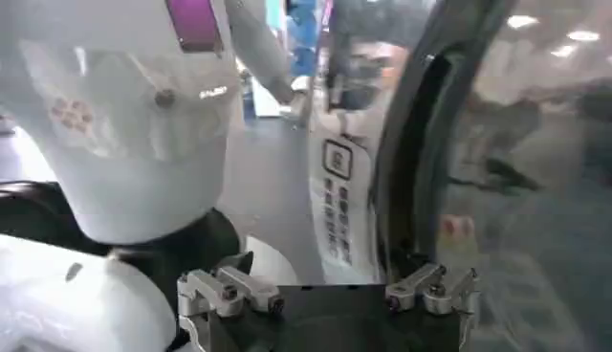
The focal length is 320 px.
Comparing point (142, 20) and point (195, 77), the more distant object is point (195, 77).
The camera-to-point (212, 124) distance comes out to 382 millimeters.
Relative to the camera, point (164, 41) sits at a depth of 309 millimeters.
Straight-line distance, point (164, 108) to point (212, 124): 66 millimeters.
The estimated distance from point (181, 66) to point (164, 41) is 26 millimeters.
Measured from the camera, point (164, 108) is 325 millimeters away.
